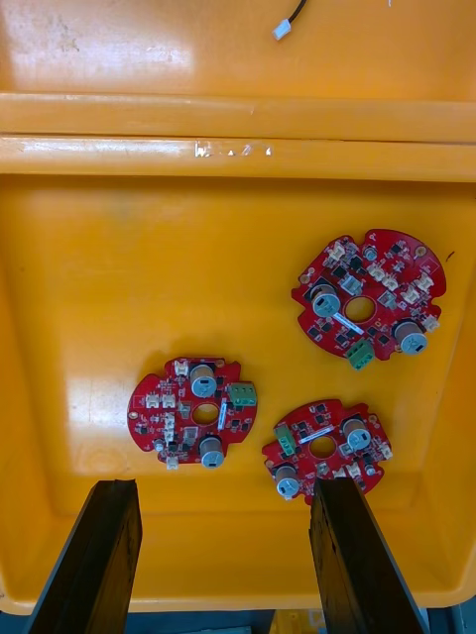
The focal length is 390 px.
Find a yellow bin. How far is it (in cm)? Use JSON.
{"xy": [144, 185], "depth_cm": 22.4}
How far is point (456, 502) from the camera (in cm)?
27.1
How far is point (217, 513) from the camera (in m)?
0.323
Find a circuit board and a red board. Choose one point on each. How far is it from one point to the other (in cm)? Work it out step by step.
Circuit board: pixel (171, 414), depth ≈ 26.9 cm
Red board: pixel (406, 261), depth ≈ 23.2 cm
Gap across the image ≈ 17.8 cm
Depth gap = 26.9 - 23.2 = 3.7 cm
Distance = sqrt(gap across the image^2 + depth gap^2) = sqrt(17.8^2 + 3.7^2) = 18.2 cm
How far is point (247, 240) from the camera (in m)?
0.237
